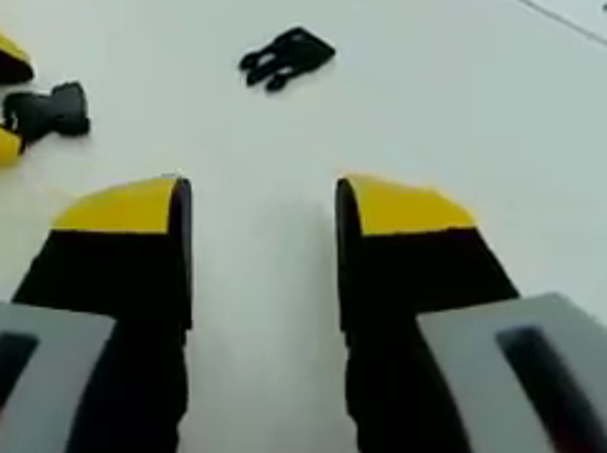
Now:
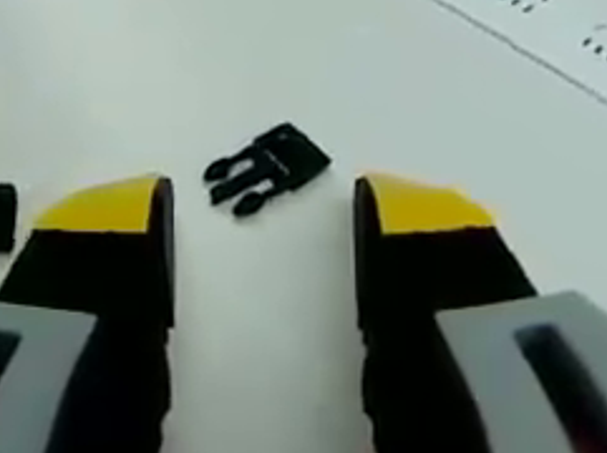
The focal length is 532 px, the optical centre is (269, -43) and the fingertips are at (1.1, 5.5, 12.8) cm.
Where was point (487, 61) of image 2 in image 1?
out of view
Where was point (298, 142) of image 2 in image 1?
[309, 40]
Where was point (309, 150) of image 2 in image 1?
[318, 46]
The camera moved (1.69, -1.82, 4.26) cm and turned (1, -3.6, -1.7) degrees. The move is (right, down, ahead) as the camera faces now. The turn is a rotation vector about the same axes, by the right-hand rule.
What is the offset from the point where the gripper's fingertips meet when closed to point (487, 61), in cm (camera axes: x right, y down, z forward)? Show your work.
Match in image 1: out of view, so can't triangulate
Depth ~ 17.7 cm
Right of the camera ~ 7.8 cm
Down from the camera ~ 3.7 cm
From the fingertips = (right, down, depth) - fingertips = (7.8, 3.7, 17.7) - (1.1, 5.5, 12.8) = (6.7, -1.8, 4.9) cm
Between the fingers? no
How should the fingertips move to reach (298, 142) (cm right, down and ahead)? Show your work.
Match in image 1: (309, 40)
Lens distortion: too large to triangulate
Depth ~ 14.6 cm
Right of the camera ~ 0.8 cm
Down from the camera ~ 5.3 cm
From the fingertips = (right, down, depth) - fingertips = (0.8, 5.3, 14.6) - (1.1, 5.5, 12.8) = (-0.3, -0.2, 1.8) cm
Between the fingers? no
